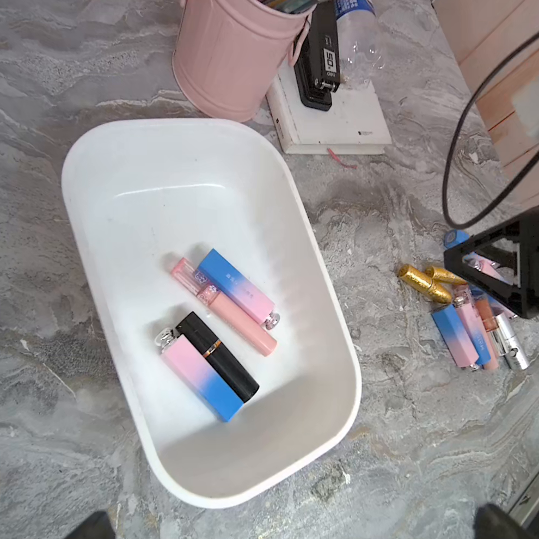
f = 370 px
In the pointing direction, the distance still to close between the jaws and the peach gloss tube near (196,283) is 0.211 meters.
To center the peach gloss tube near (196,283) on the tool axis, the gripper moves 0.078 meters left and 0.024 meters down.
